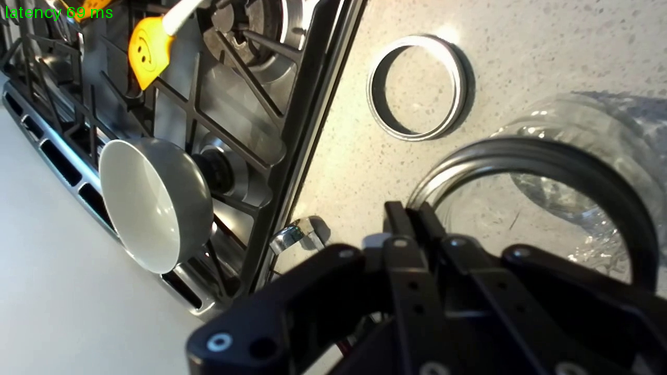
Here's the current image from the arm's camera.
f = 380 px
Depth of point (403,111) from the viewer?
Point (403,111) sits about 34.8 centimetres away.
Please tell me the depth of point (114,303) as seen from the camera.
Approximately 59.0 centimetres.
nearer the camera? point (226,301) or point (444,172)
It looks like point (444,172) is nearer.
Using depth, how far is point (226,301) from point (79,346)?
Approximately 20.6 centimetres.
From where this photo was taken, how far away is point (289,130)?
38.9 centimetres from the camera.
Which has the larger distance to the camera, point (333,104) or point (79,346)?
Probably point (79,346).
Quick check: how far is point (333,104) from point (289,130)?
Approximately 5.2 centimetres.
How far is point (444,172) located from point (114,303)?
My estimate is 60.4 centimetres.
